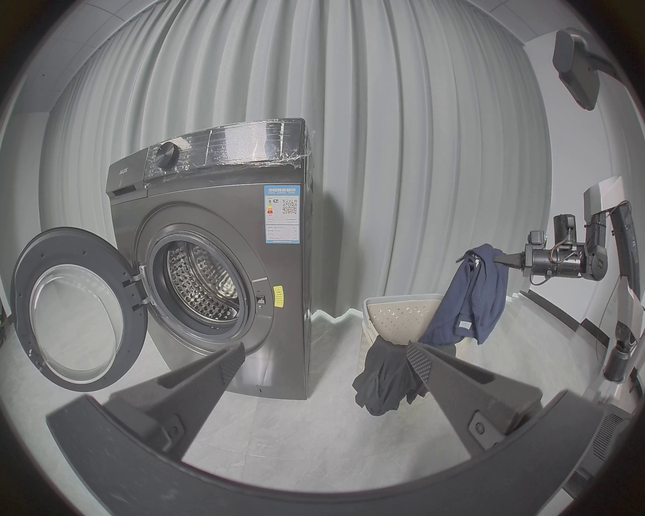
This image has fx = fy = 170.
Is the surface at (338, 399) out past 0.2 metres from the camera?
Yes.

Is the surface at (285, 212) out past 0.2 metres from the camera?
Yes.

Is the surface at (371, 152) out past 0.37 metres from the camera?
Yes.

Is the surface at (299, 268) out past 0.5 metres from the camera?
No.

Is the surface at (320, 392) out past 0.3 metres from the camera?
Yes.

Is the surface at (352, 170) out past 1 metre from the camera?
No.

